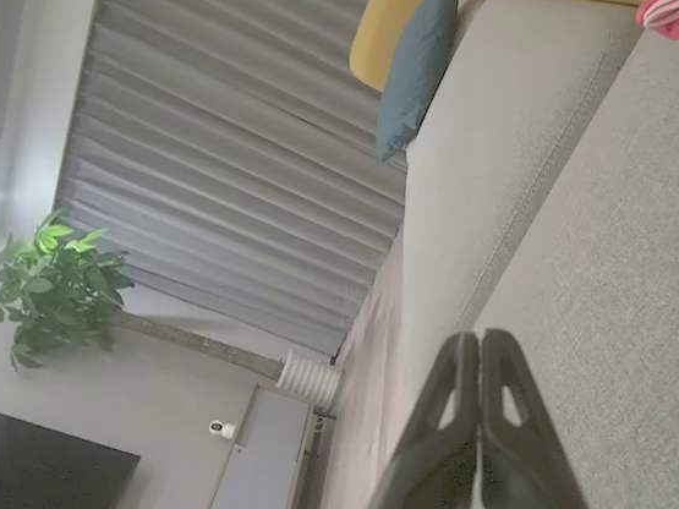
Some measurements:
camera depth of point (201, 505) (metres): 3.1
lens-to-point (169, 267) distance (metres): 4.6
distant one of point (88, 257), point (263, 286): point (263, 286)
